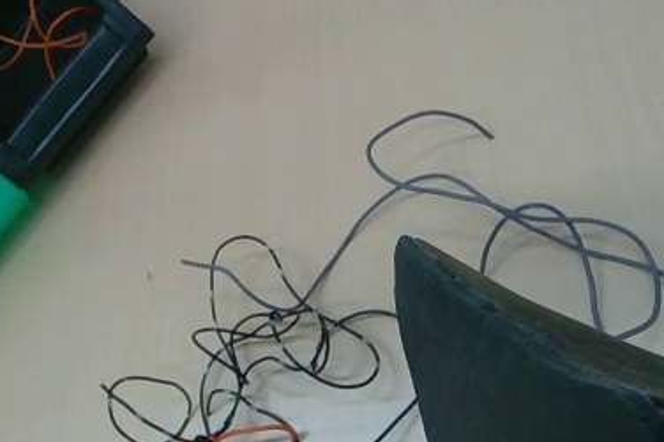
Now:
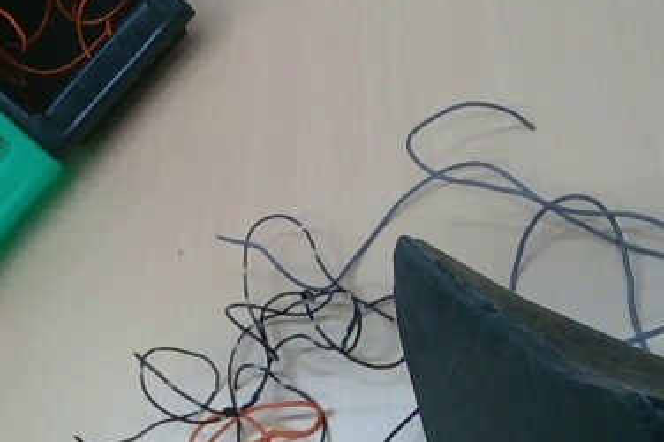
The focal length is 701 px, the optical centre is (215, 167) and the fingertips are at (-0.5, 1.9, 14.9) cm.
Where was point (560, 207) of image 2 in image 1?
[521, 215]
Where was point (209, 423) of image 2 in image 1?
out of view
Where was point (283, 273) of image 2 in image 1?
[249, 295]
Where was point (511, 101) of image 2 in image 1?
[468, 109]
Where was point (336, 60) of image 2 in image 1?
[295, 76]
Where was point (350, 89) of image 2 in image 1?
[310, 103]
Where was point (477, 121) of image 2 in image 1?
[436, 130]
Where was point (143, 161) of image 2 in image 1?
[108, 187]
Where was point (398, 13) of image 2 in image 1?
[354, 25]
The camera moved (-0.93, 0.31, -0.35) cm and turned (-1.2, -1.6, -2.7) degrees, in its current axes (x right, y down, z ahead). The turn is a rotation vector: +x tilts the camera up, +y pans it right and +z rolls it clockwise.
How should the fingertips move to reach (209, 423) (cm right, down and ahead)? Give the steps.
Same point in image 1: out of view, so can't triangulate
Depth by eye ≈ 31.1 cm
Right of the camera = (x - centre x) × depth / focal length = (209 - 215) × 31.1 / 701 = -0.3 cm
Down from the camera = (y - centre y) × depth / focal length = (423 - 167) × 31.1 / 701 = 11.4 cm
Offset = (right, down, depth) - fingertips = (-0.3, 11.4, 31.1) - (-0.5, 1.9, 14.9) = (0.2, 9.5, 16.2) cm
Is that point where the fingertips would close? no
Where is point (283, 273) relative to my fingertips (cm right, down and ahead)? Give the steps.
Same point in image 1: (249, 295)
Lens distortion: small
With the camera's turn undone = (249, 295) rotated by (1.2, 1.6, 2.7) degrees = (263, 282)
Shift in x = 263 - 283 = -20 px
Pixels from centre = 263 - 215 = 48 px
Depth = (focal length × move right - pixels from centre × move ahead) / shift = (701 × (-0.93) - 48 × (-0.35)) / (-20) = (-651.93 - (-16.8)) / (-20) = -635.13 / (-20) = 31.8 cm
Right of the camera = (x - centre x) × depth / focal length = (283 - 215) × 31.8 / 701 = 3.1 cm
Down from the camera = (y - centre y) × depth / focal length = (273 - 167) × 31.8 / 701 = 4.8 cm
Offset = (right, down, depth) - fingertips = (3.1, 4.8, 31.8) - (-0.5, 1.9, 14.9) = (3.6, 2.9, 16.9) cm
Is that point where the fingertips would close? no
